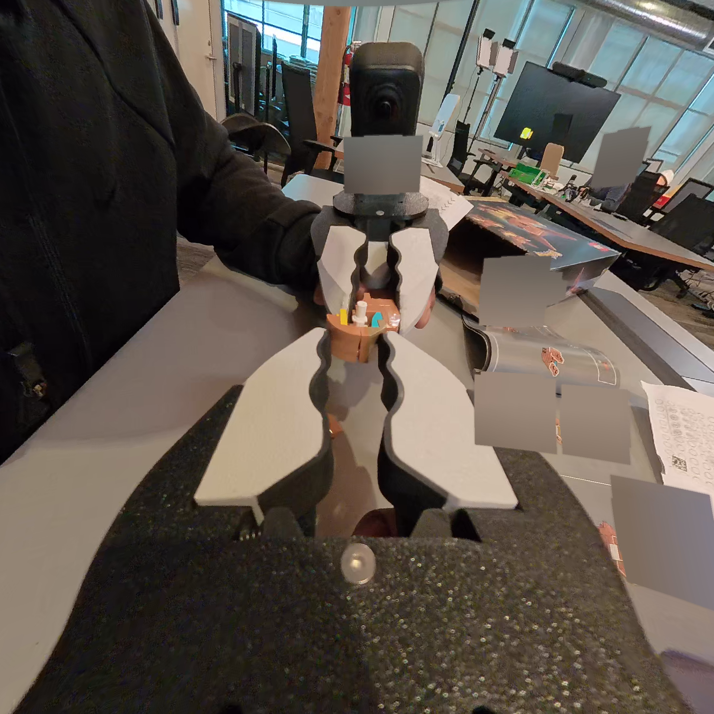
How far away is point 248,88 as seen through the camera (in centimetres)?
142.6

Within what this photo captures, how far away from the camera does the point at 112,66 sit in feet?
0.618

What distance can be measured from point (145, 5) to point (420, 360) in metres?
0.335

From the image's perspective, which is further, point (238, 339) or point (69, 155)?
point (238, 339)

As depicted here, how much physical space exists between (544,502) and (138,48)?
1.099 ft

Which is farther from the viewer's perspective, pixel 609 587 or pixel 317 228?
pixel 317 228

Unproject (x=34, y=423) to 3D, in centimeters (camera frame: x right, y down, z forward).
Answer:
(-18.0, 3.7, 16.7)

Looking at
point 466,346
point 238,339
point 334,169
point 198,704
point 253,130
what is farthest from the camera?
point 334,169

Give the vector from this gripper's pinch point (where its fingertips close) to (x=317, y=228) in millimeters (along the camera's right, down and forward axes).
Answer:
(-27, -80, 65)

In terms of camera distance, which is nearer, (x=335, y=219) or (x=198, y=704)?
(x=198, y=704)

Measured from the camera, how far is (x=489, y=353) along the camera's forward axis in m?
0.275

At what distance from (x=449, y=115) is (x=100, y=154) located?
2.360 m

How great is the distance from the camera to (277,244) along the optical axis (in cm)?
31.6

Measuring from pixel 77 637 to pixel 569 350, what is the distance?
1.163 feet

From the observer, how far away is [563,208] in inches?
93.48

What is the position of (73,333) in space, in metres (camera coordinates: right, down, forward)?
(-0.172, -0.014, 0.182)

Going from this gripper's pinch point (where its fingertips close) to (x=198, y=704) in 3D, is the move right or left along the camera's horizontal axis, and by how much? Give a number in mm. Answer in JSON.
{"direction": "left", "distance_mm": 19}

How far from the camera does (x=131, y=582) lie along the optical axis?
0.050 meters

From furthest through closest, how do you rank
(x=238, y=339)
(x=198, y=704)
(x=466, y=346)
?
(x=466, y=346)
(x=238, y=339)
(x=198, y=704)

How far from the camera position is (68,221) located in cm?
17.0

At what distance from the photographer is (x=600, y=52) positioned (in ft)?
15.465

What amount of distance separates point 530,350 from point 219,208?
0.351 m

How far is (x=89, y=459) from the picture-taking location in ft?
0.542

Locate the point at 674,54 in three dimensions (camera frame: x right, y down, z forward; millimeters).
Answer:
(4931, -4699, 4659)

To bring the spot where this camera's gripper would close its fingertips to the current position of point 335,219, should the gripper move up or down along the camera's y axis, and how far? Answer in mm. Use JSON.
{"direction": "up", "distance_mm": 91}

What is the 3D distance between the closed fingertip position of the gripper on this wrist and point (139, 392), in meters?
0.160

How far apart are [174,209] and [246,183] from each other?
0.341ft
